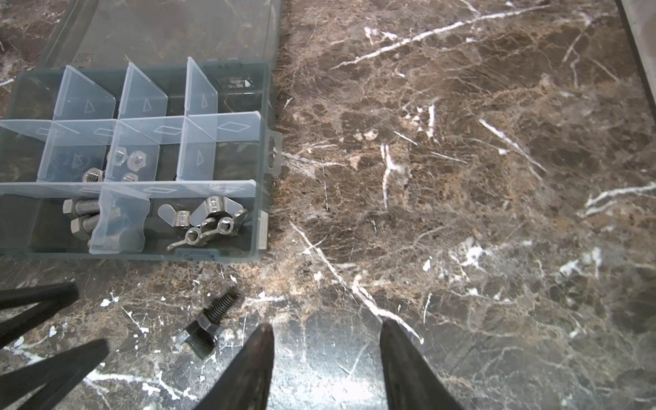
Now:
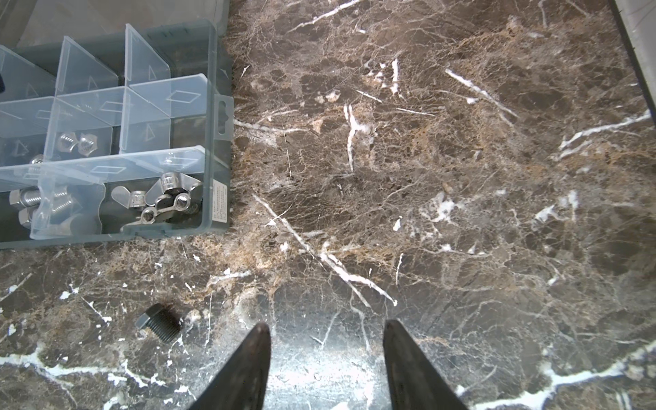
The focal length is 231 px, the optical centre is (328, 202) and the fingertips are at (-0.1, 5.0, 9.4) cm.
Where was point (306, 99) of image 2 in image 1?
[346, 135]
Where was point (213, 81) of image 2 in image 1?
[265, 117]
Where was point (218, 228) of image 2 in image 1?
[259, 255]
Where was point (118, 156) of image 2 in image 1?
[175, 182]
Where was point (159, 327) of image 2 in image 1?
[197, 343]
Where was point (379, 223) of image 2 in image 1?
[410, 262]
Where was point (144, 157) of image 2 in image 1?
[198, 184]
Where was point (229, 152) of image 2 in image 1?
[270, 180]
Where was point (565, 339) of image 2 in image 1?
[584, 392]
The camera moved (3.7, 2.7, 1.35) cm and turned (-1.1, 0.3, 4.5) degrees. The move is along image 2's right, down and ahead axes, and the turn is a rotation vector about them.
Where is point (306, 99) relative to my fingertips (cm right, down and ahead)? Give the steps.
In image 1: (346, 135)
Lens distortion: small
Without the rotation = (346, 135) rotated by (1.1, -0.3, -4.5) degrees = (339, 129)
Disparity in x = 339 - 306 = 33 px
Pixels from centre = 339 - 328 = 11 px
Depth = (focal length * move right - pixels from centre * move ahead) / disparity = (231 * 3.7 - 11 * 1.35) / 33 = (854.7 - 14.85) / 33 = 839.85 / 33 = 25.4 cm
Right of the camera ≈ -2.4 cm
Down from the camera ≈ -10.7 cm
From the fingertips = (right, down, depth) - fingertips = (-2.4, -10.7, 25.4) - (-0.1, 5.0, 9.4) = (-2.3, -15.7, 16.0) cm
Between the fingers? no
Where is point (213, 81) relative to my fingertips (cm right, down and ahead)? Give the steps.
In image 1: (265, 117)
Lens distortion: small
Without the rotation = (265, 117) rotated by (1.1, -0.3, -4.5) degrees = (257, 117)
Disparity in x = 257 - 213 = 44 px
Pixels from centre = 257 - 328 = -71 px
Depth = (focal length * move right - pixels from centre * move ahead) / disparity = (231 * 3.7 - (-71) * 1.35) / 44 = (854.7 - (-95.85)) / 44 = 950.55 / 44 = 21.6 cm
Right of the camera ≈ -10.8 cm
Down from the camera ≈ -10.7 cm
From the fingertips = (right, down, depth) - fingertips = (-10.8, -10.7, 21.6) - (-0.1, 5.0, 9.4) = (-10.7, -15.7, 12.2) cm
Between the fingers? no
